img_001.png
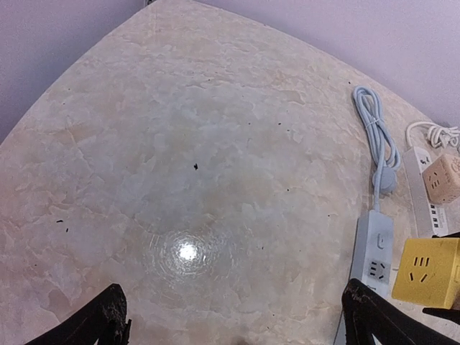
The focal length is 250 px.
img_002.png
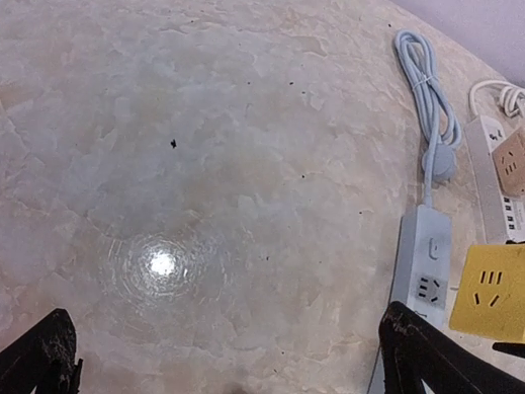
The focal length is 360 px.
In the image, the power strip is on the right.
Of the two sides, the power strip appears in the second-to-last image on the right.
